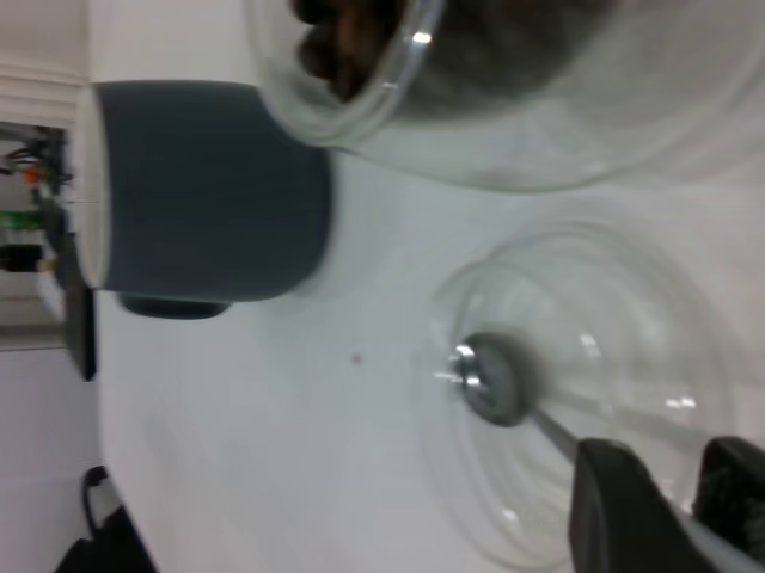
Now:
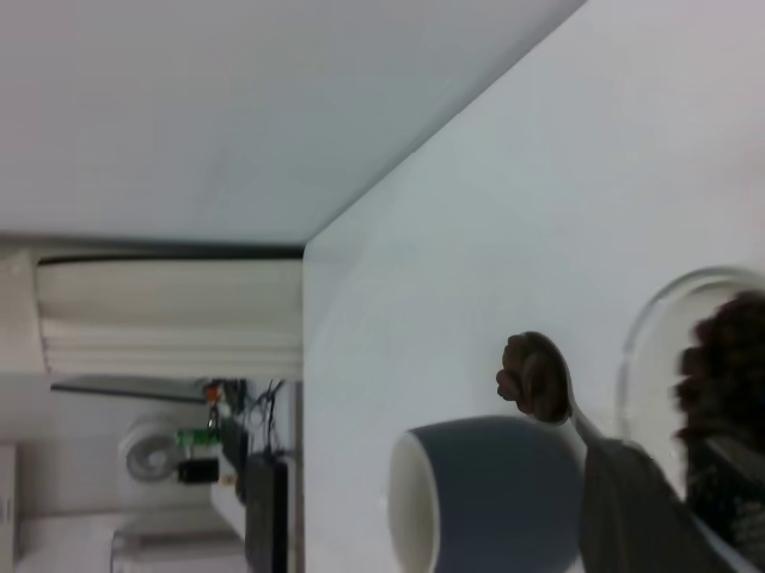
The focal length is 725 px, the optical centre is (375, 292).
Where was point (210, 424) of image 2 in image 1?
[31, 207]
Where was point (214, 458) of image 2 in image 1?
[37, 245]
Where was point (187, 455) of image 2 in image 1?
[9, 241]
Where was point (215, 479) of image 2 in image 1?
[40, 267]
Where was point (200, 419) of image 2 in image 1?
[18, 201]
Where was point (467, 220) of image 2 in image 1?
out of view
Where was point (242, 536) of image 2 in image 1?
[63, 322]
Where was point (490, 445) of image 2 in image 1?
[199, 110]
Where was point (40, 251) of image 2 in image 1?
out of view
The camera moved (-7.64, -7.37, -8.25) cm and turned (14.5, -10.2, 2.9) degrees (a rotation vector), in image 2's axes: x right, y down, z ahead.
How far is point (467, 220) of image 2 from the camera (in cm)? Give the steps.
Same point in image 1: out of view, so can't triangulate
Estimated depth ≈ 52.4 cm
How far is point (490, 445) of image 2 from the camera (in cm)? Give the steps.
Same point in image 1: (199, 110)
Lens distortion: small
Corrected for the turn = (199, 110) rotated by (-14.5, 10.2, -2.9) degrees = (331, 305)
Shift in x = 331 - 490 = -159 px
Pixels from centre = 331 - 375 = -44 px
Depth = (focal length · move right - pixels from centre · move ahead) / shift = (725 · (-7.64) - (-44) · (-8.25)) / (-159) = (-5539 - 363) / (-159) = -5902 / (-159) = 37.1 cm
